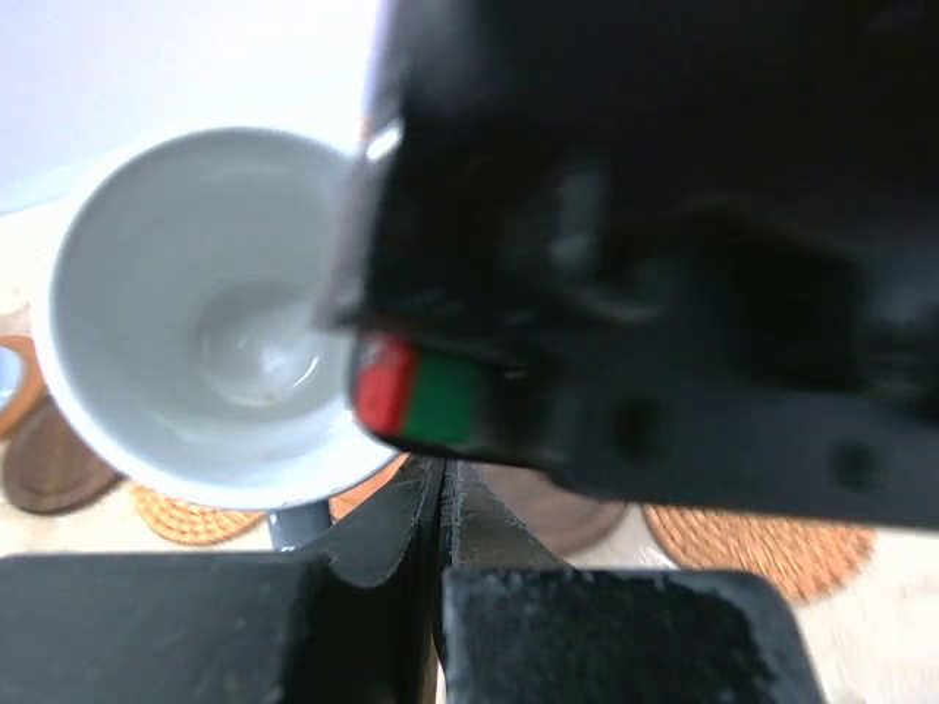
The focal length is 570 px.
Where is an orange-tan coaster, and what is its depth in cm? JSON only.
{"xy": [807, 558], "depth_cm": 25.5}
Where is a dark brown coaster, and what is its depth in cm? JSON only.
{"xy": [53, 475], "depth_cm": 33.0}
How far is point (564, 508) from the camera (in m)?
0.281
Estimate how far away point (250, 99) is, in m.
0.497
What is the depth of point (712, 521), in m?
0.270
